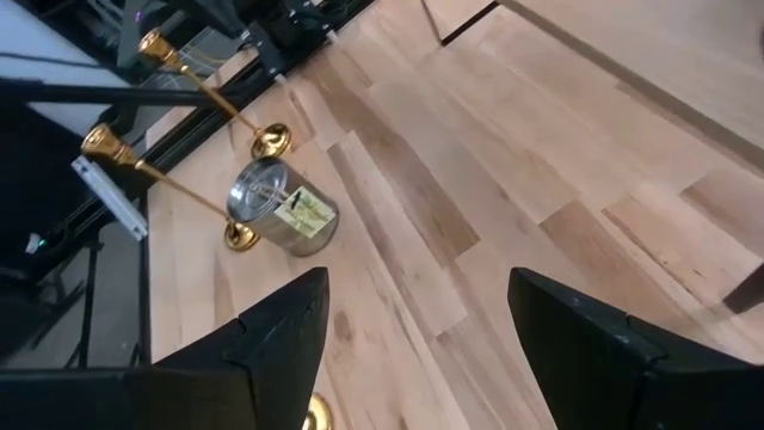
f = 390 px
Q: Give an estimate of the overall length of the silver tin can. Answer in m.
A: Estimated 0.11 meters.
Q: ok so the paper tag and the gold candle stick holder at (271, 141), which one is further away from the camera in this shot
A: My answer is the gold candle stick holder.
Q: Width across the silver tin can, please. Answer in m.
A: Close to 0.07 meters.
Q: Can you tell how far the silver tin can is from the camera (m)?
A: Maybe 0.36 meters.
